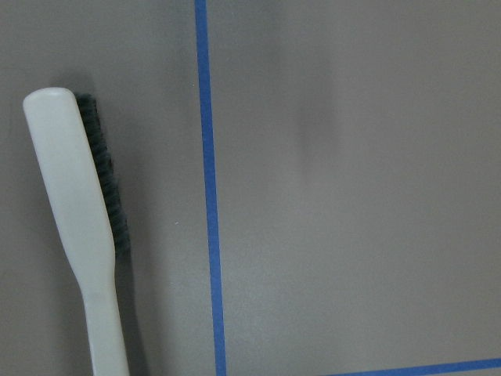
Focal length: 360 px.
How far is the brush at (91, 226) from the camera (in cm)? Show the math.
Real size ≈ 21.6 cm
Edges: (55, 87), (126, 359)
Size in the image = √((126 - 55)² + (359 - 87)²) = 281 px
Depth = focal length × real size / size in the image = 360 × 21.6 / 281 = 27.7 cm
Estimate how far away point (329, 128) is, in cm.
33.2
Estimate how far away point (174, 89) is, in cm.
31.9
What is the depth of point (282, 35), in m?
0.321
